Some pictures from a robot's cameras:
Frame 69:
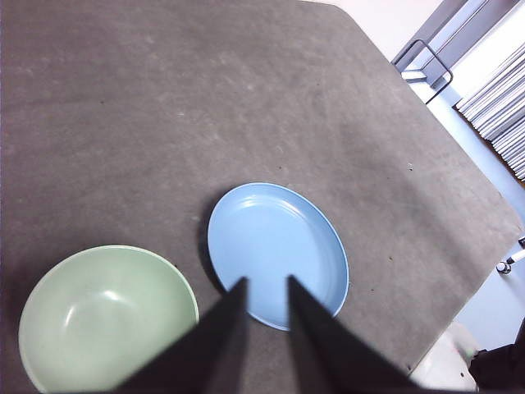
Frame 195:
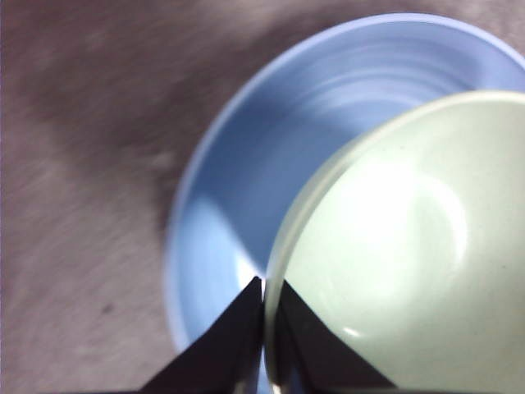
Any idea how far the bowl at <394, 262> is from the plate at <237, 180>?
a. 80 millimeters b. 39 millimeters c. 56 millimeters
a
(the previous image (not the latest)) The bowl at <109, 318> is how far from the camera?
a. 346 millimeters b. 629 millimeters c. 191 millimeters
a
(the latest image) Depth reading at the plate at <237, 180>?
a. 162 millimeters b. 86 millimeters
a
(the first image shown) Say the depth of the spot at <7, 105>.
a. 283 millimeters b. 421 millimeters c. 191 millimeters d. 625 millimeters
b
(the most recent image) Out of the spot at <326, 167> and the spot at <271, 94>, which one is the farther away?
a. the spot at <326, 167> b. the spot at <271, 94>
b
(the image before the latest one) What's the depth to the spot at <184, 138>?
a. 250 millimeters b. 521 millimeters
b
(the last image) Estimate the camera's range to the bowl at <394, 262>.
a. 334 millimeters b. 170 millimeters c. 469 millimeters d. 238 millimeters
b
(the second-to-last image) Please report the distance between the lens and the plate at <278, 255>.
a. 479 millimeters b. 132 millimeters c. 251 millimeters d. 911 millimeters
a
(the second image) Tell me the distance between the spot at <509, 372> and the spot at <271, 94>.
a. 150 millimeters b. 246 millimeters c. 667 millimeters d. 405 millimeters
a
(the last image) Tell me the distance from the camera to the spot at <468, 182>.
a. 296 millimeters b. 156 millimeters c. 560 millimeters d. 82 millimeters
b
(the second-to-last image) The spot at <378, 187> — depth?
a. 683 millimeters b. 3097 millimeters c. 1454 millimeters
a
